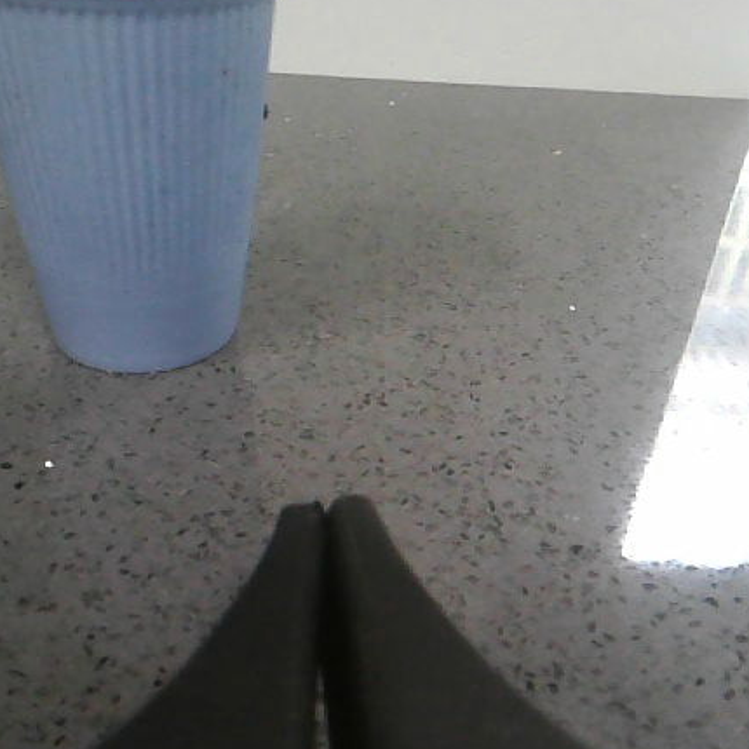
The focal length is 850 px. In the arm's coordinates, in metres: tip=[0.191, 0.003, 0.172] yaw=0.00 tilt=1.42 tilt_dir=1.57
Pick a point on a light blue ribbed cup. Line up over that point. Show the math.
Light blue ribbed cup: pixel (117, 46)
Going straight down, the gripper lands: below the image
Offset right in the image ≈ -0.045 m
Offset up in the image ≈ 0.110 m
Image right, in the arm's axes = (cos(yaw), sin(yaw)) = (cos(0.00), sin(0.00)) = (1.000, 0.000)
Image up, in the arm's axes = (-sin(yaw), cos(yaw)) = (0.000, 1.000)
Move = offset right × image right + offset up × image up = -0.045 × (1.000, 0.000) + 0.110 × (0.000, 1.000) = (-0.045, 0.110) m
Goal = tip + move = (0.191, 0.003) + (-0.045, 0.110) = (0.146, 0.113) m
Distance to move = √((-0.045)² + 0.110²) = 0.119 m
Lined up to begin with (within 0.02 m)? 0.119 ≥ 0.02, so no
